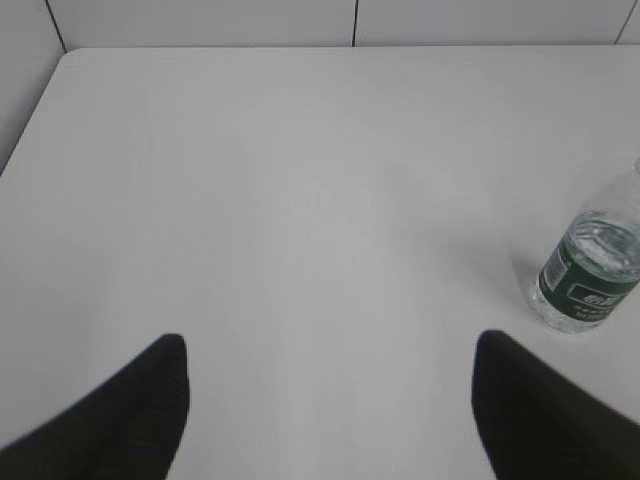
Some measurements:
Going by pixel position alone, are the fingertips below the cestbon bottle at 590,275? Yes.
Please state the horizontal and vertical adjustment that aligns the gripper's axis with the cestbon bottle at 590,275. You'd move 18.7cm to the right and 8.5cm down.
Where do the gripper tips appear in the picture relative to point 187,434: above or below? The gripper tips appear above point 187,434 in the picture.
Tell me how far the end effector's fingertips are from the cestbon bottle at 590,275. Something like 29.9cm.
